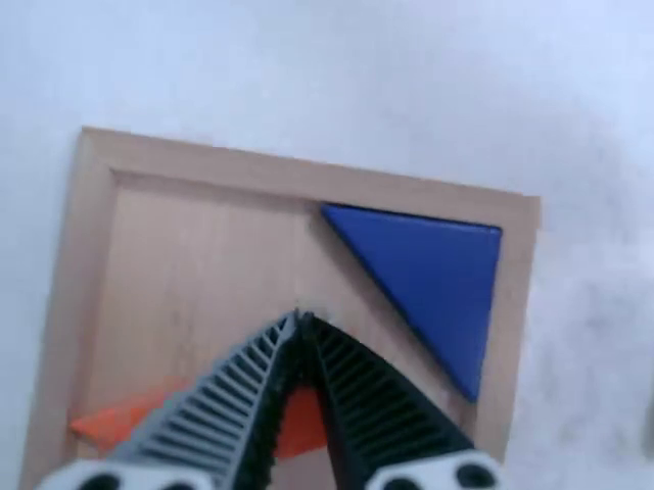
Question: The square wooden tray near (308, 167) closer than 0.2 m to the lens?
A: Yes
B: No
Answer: A: Yes

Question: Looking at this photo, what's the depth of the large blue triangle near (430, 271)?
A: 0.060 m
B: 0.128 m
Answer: B: 0.128 m

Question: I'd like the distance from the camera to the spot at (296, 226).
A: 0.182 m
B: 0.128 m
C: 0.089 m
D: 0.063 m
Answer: B: 0.128 m

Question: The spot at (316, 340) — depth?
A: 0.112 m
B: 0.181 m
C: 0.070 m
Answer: A: 0.112 m

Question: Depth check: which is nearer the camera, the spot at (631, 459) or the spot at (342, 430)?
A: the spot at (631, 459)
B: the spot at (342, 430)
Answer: B: the spot at (342, 430)

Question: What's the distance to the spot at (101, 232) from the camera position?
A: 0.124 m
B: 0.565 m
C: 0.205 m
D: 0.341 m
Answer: A: 0.124 m

